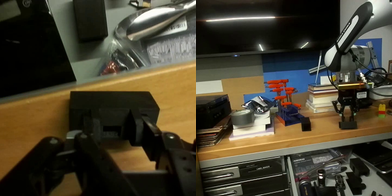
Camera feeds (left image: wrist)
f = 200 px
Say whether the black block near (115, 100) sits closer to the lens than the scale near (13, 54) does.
yep
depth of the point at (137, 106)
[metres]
around 0.170 metres
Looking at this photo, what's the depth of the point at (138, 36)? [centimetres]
around 30.0 centimetres
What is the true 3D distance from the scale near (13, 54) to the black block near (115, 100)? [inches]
around 7.8 inches
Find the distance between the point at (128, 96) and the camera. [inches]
around 7.3 inches
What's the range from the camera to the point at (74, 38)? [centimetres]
around 33.7 centimetres
